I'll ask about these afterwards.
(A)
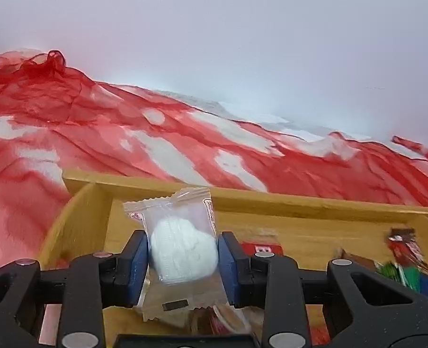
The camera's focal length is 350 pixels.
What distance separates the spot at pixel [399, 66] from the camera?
About 50.1 centimeters
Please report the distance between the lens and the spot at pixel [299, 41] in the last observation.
About 48.2 centimeters
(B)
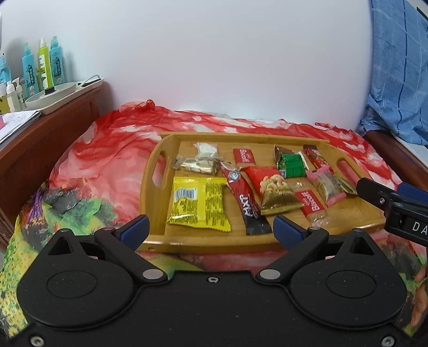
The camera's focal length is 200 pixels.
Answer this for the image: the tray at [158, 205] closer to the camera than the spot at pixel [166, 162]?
Yes
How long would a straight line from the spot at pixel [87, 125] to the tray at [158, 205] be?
About 43.7 centimeters
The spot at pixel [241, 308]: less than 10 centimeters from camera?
Yes
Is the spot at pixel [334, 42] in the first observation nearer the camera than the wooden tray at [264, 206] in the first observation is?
No
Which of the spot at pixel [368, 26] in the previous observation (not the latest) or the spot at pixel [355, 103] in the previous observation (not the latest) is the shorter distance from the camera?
The spot at pixel [368, 26] in the previous observation (not the latest)
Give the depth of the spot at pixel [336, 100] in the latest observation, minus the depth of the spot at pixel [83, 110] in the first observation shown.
19.3 centimeters
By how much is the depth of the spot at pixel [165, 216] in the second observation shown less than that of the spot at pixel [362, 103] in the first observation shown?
30.6 centimeters
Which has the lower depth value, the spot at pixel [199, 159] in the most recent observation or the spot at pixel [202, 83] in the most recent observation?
The spot at pixel [199, 159] in the most recent observation
